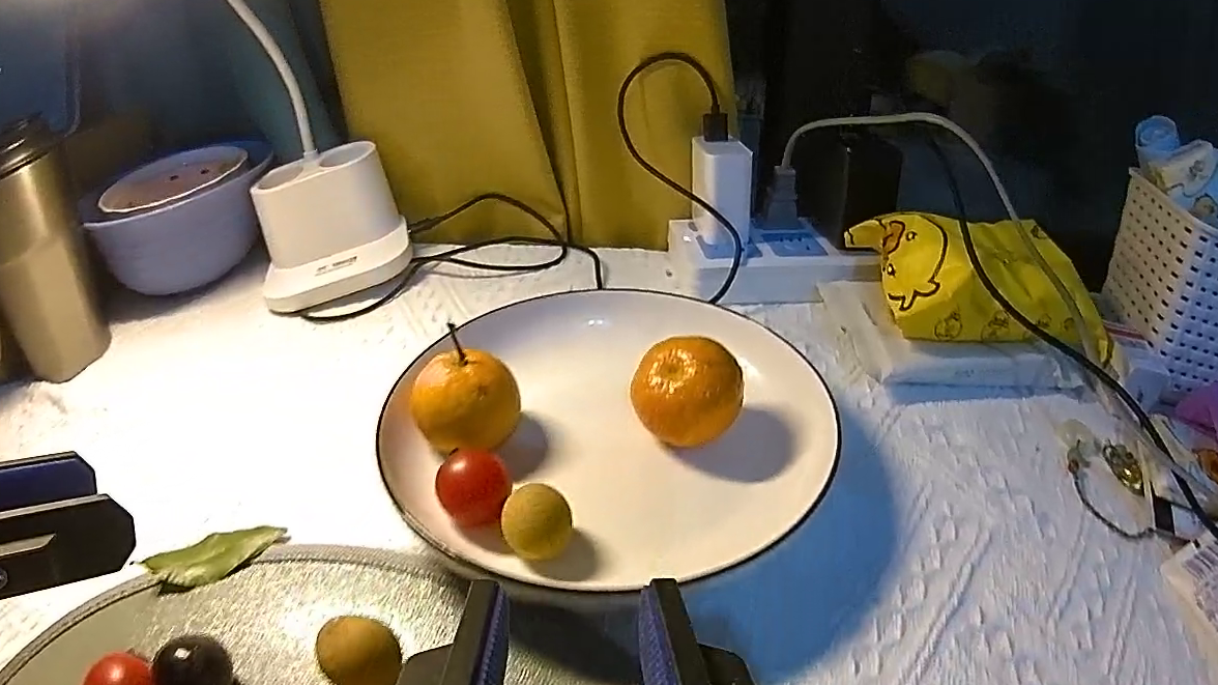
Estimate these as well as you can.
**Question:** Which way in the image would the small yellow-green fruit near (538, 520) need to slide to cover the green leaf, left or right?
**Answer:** left

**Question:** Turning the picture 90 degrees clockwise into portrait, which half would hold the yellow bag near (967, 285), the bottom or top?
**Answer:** bottom

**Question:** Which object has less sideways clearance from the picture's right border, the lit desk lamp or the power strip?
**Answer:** the power strip

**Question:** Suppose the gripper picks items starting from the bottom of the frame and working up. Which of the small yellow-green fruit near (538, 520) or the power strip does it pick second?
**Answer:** the power strip

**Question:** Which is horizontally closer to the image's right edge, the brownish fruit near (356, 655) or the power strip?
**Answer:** the power strip

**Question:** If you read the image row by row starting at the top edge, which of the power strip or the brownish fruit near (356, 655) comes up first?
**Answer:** the power strip

